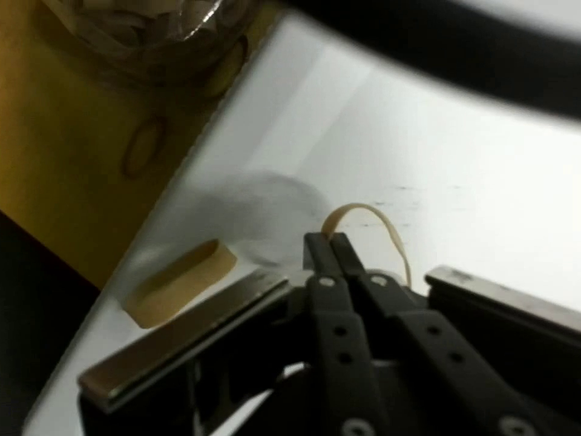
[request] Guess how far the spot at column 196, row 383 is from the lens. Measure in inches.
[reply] Looks like 3.9 inches.
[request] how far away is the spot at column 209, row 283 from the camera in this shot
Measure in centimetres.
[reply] Looks like 20.3 centimetres.
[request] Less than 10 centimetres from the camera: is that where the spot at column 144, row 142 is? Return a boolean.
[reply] False
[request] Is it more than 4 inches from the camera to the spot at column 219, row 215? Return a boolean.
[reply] True
